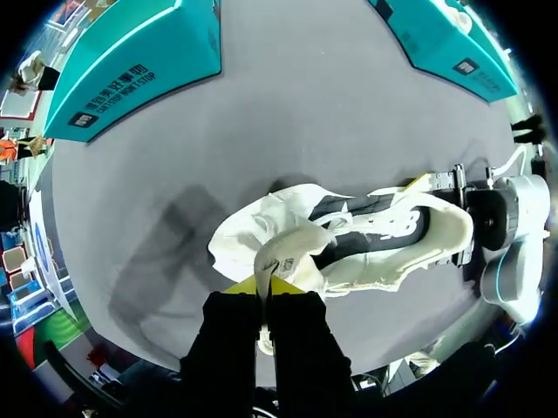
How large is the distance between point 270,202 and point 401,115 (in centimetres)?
22.9

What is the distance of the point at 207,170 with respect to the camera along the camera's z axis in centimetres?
22.8

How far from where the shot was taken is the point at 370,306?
0.235 m

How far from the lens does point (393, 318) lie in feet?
0.771

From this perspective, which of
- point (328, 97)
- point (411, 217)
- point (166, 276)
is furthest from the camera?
point (166, 276)

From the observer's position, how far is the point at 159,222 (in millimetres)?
243

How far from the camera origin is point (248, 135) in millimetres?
219

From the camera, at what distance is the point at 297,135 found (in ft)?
0.702

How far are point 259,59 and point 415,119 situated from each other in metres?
0.249

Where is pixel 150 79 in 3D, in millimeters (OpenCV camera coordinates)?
(-169, -178, 165)

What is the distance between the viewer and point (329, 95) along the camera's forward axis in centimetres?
20.2

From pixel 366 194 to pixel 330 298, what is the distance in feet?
0.506

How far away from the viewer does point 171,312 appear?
265 mm

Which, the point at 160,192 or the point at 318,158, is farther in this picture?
the point at 160,192

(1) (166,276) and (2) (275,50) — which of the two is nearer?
(2) (275,50)

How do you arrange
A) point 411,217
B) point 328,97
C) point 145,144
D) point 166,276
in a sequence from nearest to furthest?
1. point 411,217
2. point 328,97
3. point 145,144
4. point 166,276

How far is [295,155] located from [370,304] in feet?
0.829

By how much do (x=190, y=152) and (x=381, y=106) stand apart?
274 mm

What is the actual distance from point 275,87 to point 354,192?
171 mm

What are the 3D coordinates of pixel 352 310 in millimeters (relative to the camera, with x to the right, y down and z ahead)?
(125, 159, 237)

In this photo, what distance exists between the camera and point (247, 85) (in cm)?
20.9

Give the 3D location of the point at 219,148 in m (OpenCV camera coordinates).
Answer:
(-0.069, -0.078, 0.223)
